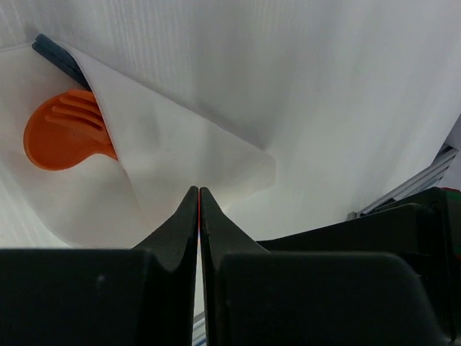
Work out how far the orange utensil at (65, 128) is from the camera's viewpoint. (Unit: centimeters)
16.1

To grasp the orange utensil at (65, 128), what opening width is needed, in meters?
0.040

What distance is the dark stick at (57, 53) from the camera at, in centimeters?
14.3

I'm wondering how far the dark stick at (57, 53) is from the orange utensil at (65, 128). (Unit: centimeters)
3.7

